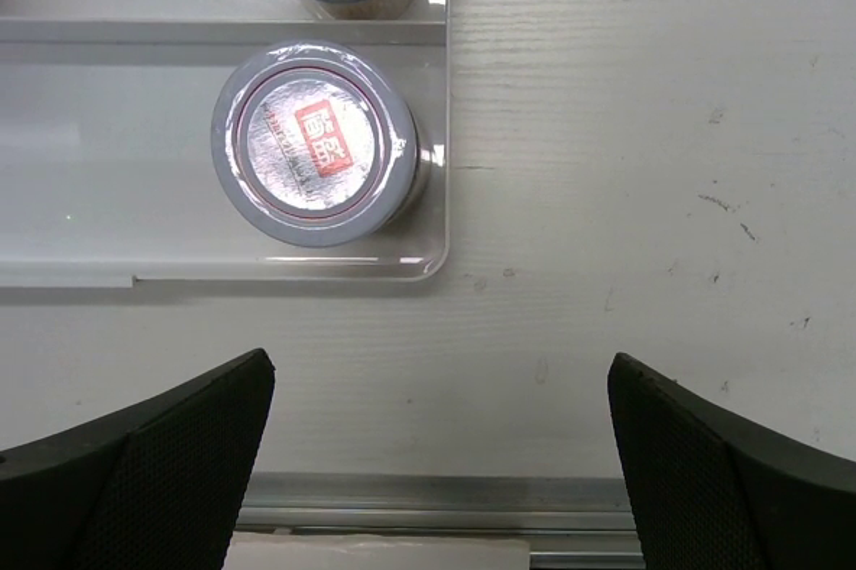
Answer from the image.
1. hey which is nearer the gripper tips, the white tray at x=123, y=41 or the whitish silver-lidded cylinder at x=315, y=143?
The whitish silver-lidded cylinder
